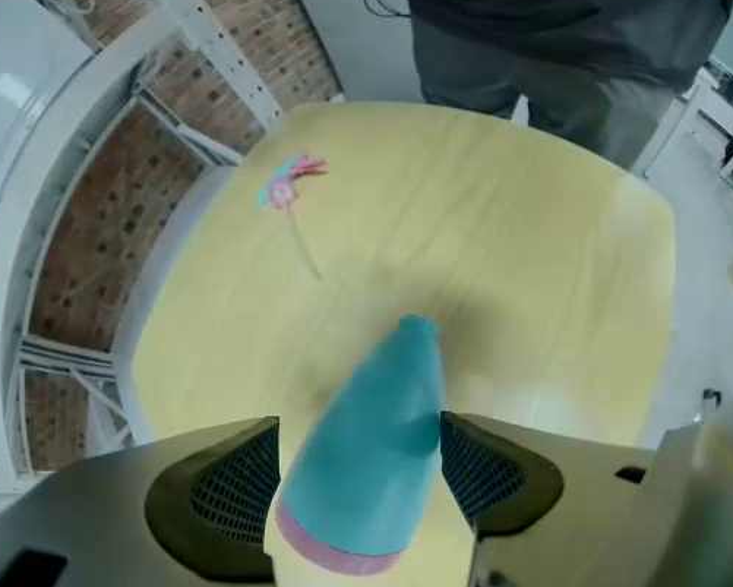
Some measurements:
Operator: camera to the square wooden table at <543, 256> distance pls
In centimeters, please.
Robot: Estimated at 16.1 cm.
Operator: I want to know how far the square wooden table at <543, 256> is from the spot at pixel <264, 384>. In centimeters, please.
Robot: Straight line: 27.7 cm.
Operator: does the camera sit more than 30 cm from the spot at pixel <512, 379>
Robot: No.
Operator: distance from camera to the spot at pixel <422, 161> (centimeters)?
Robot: Close to 22.5 cm.
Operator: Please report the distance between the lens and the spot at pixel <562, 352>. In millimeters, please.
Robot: Somewhere near 134 mm.
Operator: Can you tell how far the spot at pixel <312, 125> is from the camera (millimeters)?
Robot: The depth is 312 mm.
